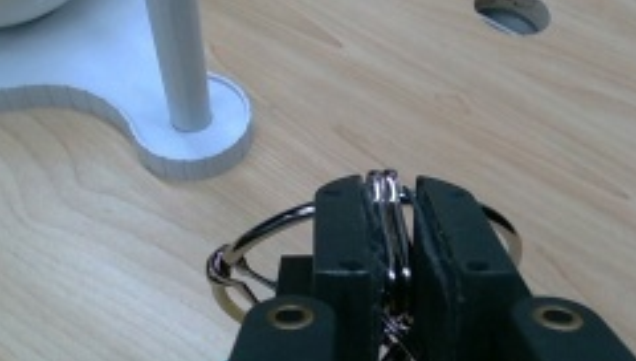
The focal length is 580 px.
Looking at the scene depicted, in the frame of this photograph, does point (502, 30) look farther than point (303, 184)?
Yes

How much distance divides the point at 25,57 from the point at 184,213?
4.88 inches

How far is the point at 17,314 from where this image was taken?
0.234 meters

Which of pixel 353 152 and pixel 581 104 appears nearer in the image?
pixel 353 152

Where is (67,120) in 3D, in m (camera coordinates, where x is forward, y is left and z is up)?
(0.295, 0.126, 0.030)

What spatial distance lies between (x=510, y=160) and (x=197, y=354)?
18.0 centimetres

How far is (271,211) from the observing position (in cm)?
26.9

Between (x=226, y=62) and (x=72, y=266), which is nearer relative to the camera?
(x=72, y=266)

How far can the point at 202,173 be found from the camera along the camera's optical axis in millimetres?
275

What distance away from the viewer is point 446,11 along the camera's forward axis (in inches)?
14.34

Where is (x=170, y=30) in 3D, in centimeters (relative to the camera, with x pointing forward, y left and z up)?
(23.0, 5.8, 5.9)

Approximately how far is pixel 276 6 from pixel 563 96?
7.02 inches

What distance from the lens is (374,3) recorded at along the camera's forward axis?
0.365 meters

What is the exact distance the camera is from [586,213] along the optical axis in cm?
27.8

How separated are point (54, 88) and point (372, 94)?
16.3 centimetres

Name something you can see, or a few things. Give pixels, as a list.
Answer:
- metal key ring (385, 218)

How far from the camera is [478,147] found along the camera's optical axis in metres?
0.299

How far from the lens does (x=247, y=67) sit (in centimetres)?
32.4
